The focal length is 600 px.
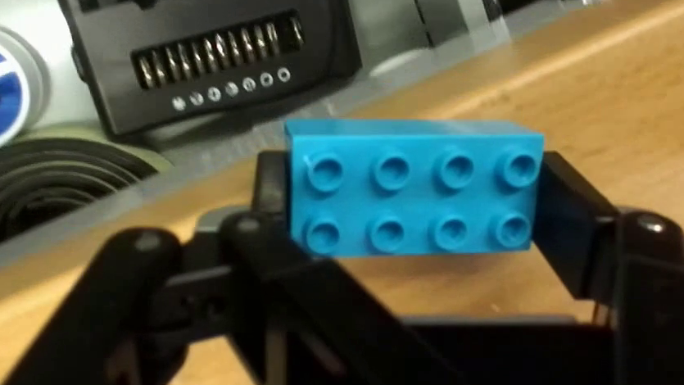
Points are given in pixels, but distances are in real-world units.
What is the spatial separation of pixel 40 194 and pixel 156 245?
0.224 meters

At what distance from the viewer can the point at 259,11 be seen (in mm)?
287

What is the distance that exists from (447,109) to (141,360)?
0.350 feet

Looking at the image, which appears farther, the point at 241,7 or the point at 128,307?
the point at 241,7

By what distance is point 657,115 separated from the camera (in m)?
0.179

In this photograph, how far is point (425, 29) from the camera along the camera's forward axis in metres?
0.311

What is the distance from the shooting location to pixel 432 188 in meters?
0.151

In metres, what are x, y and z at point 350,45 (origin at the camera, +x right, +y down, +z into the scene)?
(0.004, -0.073, 0.296)

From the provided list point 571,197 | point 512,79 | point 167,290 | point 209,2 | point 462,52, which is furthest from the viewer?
point 209,2

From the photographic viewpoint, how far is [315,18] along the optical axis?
28.9 centimetres

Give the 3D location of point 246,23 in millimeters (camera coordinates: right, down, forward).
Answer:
(-47, -83, 288)

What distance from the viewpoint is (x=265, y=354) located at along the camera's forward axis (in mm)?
107

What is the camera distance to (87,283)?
10.0cm

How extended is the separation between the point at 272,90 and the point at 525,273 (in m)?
0.160

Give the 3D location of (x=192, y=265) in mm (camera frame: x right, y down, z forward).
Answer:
(-29, 14, 116)

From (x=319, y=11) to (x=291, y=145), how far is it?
0.162m

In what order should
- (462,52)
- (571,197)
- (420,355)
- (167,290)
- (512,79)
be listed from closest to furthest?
(420,355)
(167,290)
(571,197)
(512,79)
(462,52)

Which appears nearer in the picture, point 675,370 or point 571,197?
point 675,370

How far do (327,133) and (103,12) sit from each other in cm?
18.3

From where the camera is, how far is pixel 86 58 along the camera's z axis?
28.0cm

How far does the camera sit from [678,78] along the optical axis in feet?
0.579

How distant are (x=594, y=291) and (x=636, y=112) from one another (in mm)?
67

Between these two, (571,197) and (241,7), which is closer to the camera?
(571,197)
